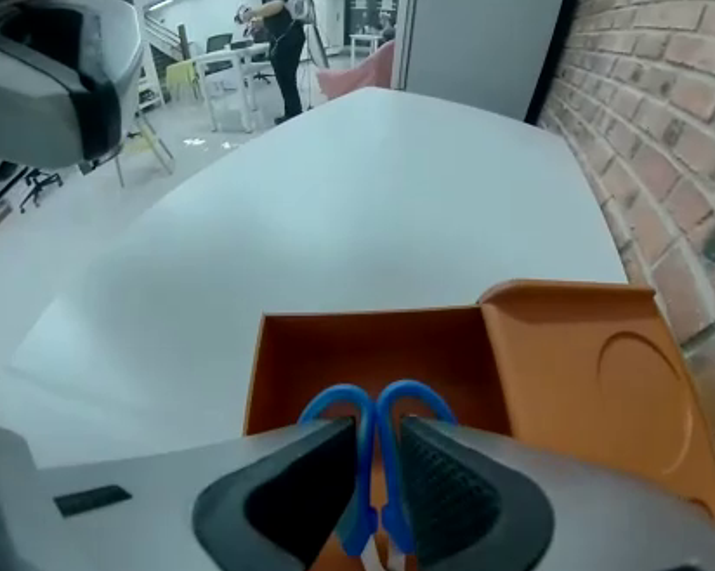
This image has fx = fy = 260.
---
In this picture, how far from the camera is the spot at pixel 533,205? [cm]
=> 32.1
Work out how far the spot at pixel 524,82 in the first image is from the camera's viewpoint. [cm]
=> 71.1
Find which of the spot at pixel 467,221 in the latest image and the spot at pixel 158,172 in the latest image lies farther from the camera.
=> spot at pixel 158,172 in the latest image
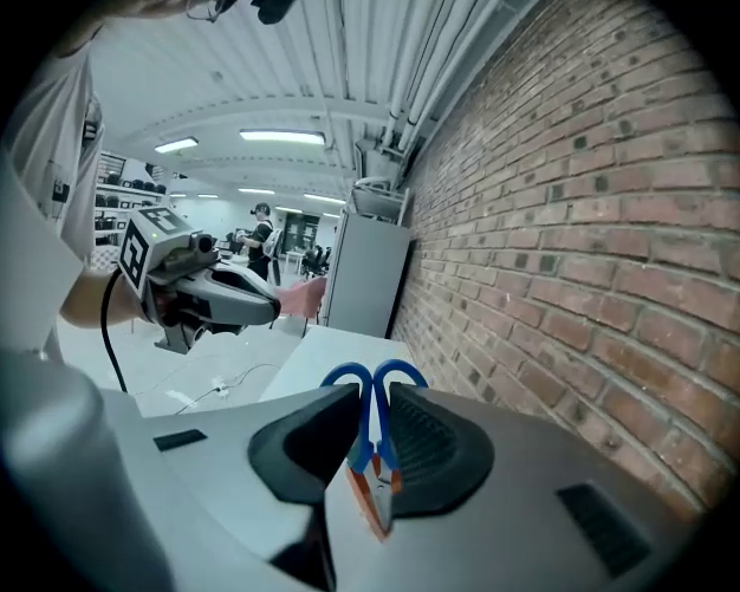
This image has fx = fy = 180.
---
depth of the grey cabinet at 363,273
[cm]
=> 134.2
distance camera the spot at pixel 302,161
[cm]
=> 306.0
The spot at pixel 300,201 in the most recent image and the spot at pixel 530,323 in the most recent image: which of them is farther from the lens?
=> spot at pixel 300,201 in the most recent image
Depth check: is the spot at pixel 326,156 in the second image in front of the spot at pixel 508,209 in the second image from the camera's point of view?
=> No
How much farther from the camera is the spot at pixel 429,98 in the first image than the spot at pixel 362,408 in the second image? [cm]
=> 54.8
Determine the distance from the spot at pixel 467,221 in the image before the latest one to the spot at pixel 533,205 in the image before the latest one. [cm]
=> 13.2
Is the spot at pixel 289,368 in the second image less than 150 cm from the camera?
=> Yes
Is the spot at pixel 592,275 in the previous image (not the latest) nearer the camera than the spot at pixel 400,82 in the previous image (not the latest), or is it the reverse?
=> spot at pixel 592,275 in the previous image (not the latest)
